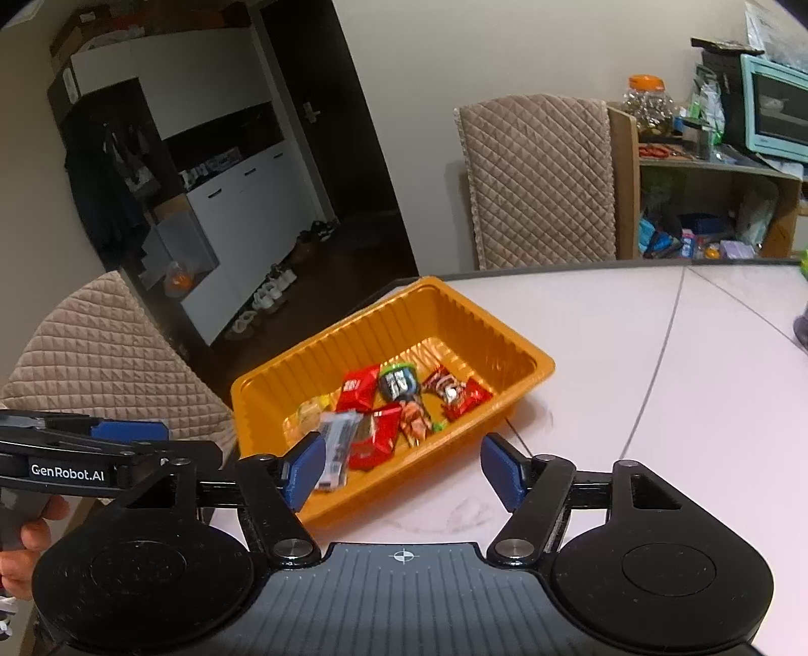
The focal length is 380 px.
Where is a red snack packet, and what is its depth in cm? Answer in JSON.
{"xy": [357, 392], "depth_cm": 39.0}
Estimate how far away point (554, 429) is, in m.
0.326
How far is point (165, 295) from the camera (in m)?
1.854
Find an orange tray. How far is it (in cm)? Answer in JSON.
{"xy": [430, 326], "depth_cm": 45.9}
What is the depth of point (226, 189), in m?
2.057
